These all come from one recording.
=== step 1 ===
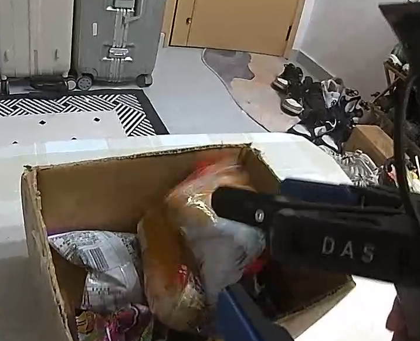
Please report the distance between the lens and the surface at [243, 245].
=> approx. 31 centimeters
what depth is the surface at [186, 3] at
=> approx. 209 centimeters
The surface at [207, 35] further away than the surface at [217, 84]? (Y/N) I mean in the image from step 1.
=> Y
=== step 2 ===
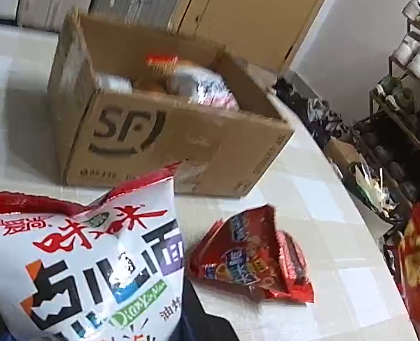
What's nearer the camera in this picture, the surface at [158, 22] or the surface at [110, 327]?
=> the surface at [110, 327]
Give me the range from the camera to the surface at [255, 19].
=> approx. 252 centimeters
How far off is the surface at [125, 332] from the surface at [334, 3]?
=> approx. 318 centimeters
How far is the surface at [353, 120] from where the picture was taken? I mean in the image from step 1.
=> approx. 219 centimeters
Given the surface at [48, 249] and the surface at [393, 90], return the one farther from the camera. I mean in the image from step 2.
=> the surface at [393, 90]
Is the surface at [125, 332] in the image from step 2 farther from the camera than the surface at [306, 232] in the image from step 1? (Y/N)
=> N
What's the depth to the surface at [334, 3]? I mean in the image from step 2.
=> approx. 270 centimeters
